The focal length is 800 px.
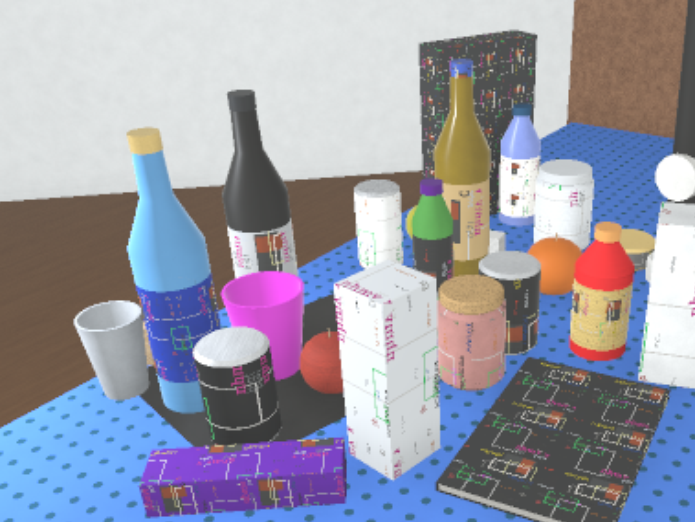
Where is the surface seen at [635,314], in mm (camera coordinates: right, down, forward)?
(381, 69, 1025)

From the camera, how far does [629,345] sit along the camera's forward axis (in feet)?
3.137

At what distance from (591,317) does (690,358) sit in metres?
0.121

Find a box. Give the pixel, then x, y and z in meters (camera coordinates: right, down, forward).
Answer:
(683, 293), at (0.358, 0.034, 0.822)

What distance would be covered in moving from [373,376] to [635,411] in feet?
0.983

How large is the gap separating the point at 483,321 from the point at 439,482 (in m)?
0.190

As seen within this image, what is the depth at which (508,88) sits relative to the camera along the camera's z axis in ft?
4.226

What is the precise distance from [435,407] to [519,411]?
112mm

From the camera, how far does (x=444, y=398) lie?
887mm

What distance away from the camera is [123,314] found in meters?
0.952

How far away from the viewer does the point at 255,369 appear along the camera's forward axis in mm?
796

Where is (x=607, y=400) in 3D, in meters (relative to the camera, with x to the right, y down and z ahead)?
(0.283, 0.151, 0.839)

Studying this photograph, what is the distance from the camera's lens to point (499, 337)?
0.872 metres

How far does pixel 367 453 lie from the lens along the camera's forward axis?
2.577 feet

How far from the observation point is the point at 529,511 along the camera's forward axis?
70.0 centimetres

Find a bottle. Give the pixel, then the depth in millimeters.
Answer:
(464, 173), 1063 millimeters
